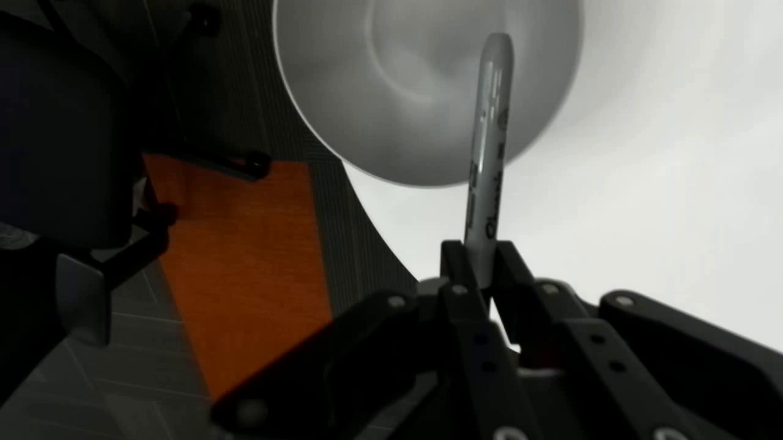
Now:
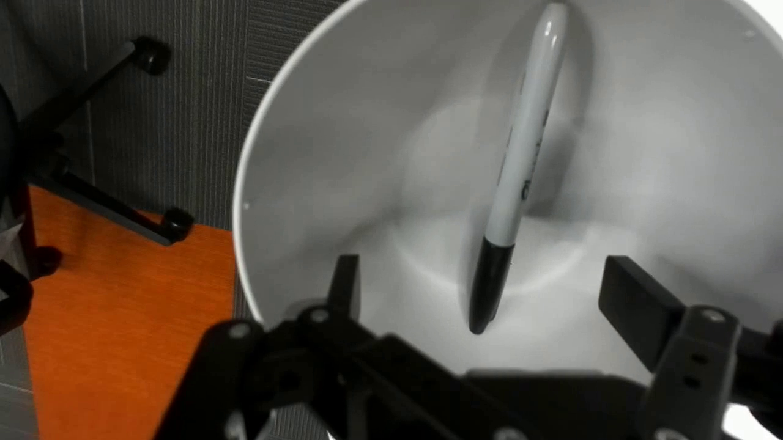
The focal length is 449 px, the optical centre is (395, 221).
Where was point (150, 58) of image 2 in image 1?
[205, 22]
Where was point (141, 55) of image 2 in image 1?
[197, 21]
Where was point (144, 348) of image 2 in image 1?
[256, 274]
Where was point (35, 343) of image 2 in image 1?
[175, 282]
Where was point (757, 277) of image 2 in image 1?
[568, 23]
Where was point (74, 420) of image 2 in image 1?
[218, 339]
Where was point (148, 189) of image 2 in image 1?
[229, 139]
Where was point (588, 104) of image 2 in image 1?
out of view
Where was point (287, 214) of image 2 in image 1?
[305, 56]
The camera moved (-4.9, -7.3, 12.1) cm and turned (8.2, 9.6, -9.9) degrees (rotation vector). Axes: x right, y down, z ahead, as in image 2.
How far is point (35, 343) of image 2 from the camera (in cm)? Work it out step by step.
In image 1: (175, 282)
Lens distortion: small
Without the rotation = (175, 282) rotated by (-8.2, -9.6, 9.9) degrees = (50, 308)
Parallax in y = 308 − 343 = -35 px
Pixels from centre = 308 − 221 = 87 px
Depth = (focal length × move down − pixels from centre × move ahead) ÷ parallax = (449 × (-7.3) − 87 × 12.1) ÷ (-35) = (-3277.7 − 1052.7) ÷ (-35) = -4330.4 ÷ (-35) = 123.7 cm
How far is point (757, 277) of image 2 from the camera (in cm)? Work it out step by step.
In image 1: (568, 23)
Lens distortion: small
Without the rotation = (568, 23) rotated by (-8.2, -9.6, 9.9) degrees = (503, 126)
Parallax in x = 503 − 757 = -254 px
Pixels from centre = 503 − 395 = 108 px
Depth = (focal length × move right − pixels from centre × move ahead) ÷ parallax = (449 × (-4.9) − 108 × 12.1) ÷ (-254) = (-2200.1 − 1306.8) ÷ (-254) = -3506.9 ÷ (-254) = 13.8 cm
